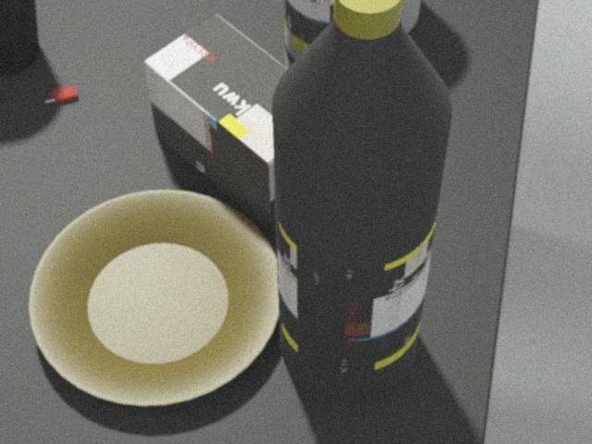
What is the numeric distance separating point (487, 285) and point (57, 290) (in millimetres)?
284

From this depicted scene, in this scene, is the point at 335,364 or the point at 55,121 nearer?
the point at 335,364

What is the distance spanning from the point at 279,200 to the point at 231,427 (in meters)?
0.186

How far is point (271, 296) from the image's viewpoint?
0.776 meters

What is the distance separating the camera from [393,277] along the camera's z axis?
63.8cm

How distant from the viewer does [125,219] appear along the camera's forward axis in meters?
0.816

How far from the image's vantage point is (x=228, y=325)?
775mm

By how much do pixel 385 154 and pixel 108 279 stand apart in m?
0.303

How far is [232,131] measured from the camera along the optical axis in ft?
2.544

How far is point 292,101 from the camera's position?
0.564 metres

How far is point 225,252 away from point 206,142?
0.251 feet

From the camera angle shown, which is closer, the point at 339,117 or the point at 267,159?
the point at 339,117

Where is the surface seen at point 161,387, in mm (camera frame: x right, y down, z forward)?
(-83, 102, 741)

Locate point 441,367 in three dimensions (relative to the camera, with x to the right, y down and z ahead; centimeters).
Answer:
(9.3, 9.3, 76.3)

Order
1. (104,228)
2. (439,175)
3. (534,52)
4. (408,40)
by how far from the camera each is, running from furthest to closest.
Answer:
(534,52) → (104,228) → (439,175) → (408,40)

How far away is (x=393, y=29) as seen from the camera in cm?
52.6

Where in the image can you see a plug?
(62,95)

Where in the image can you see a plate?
(154, 297)

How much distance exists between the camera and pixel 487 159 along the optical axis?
0.859m
